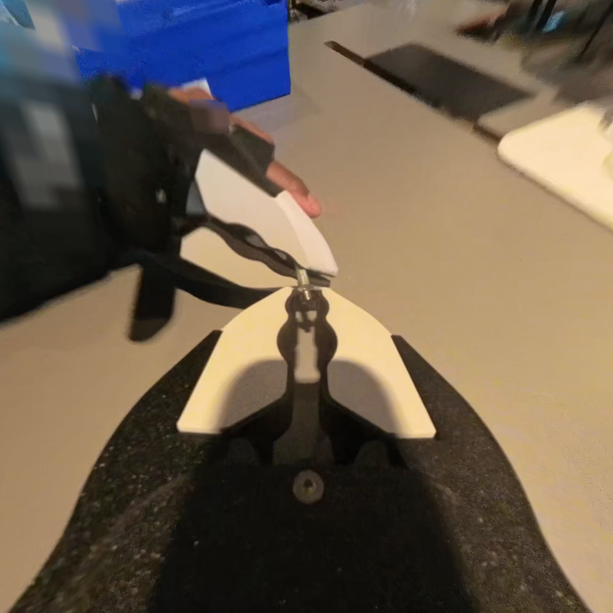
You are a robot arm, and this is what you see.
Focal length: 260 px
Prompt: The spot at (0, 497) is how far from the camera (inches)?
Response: 6.5 in

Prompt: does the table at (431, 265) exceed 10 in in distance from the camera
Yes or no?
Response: No

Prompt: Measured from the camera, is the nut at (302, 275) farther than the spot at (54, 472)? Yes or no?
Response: No

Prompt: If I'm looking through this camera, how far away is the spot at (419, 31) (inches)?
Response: 18.1 in

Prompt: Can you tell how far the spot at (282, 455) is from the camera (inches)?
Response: 6.0 in

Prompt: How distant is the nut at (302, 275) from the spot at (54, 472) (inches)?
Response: 8.1 in

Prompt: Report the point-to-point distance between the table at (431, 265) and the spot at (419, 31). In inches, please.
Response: 21.0 in

